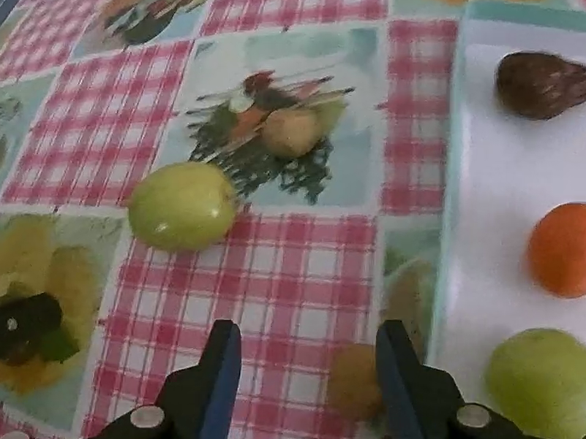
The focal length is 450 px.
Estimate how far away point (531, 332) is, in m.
0.127
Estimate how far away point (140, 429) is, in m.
0.075
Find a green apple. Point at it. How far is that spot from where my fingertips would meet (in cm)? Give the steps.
Where the fingertips would meet: pixel (307, 341), depth: about 12.9 cm
Green apple: pixel (186, 205), depth: about 17.7 cm
Ahead = object depth - fingertip depth = 17.7 - 12.9 = 4.8 cm
Right of the fingertips: about -4.9 cm
Down from the fingertips: about -4.1 cm
Distance = sqrt(ahead^2 + right^2 + down^2) = sqrt(4.8^2 + (-4.9)^2 + (-4.1)^2) = 8.0 cm
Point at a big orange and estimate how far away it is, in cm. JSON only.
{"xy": [571, 251], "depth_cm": 13.2}
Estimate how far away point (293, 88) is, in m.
0.237
